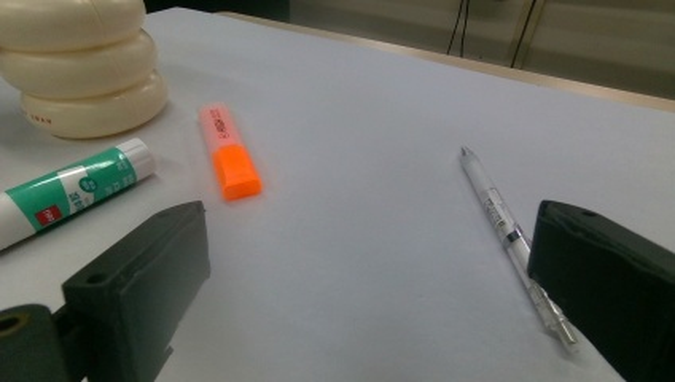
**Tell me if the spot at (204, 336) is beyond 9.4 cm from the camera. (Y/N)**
Y

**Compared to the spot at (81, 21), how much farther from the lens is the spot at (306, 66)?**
17.3 cm

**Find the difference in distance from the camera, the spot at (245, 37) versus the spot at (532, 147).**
20.5 cm

